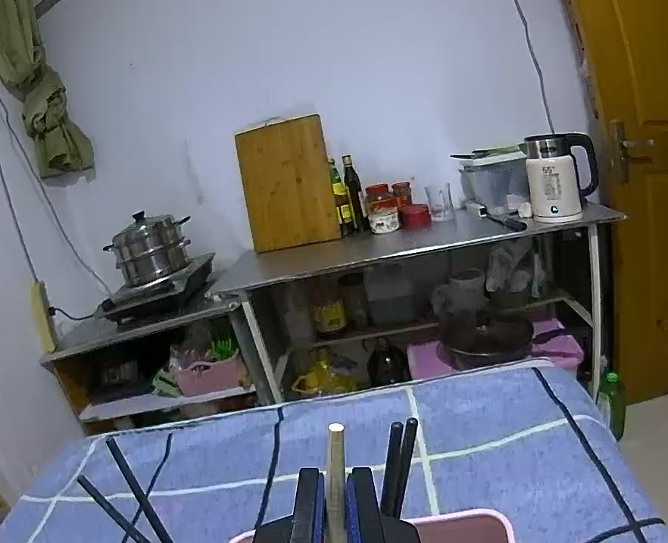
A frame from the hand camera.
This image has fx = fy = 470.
Prompt: In this picture, how far from the camera is the point at (143, 86)?
A: 1.55 metres
B: 0.82 metres
Response: A

Prompt: In this image, is the point at (596, 137) over 0.7 metres away from the camera?
A: Yes
B: No
Response: A

Prompt: In this picture, how far from the camera is the point at (282, 123)?
A: 1.54 metres
B: 0.75 metres
Response: A

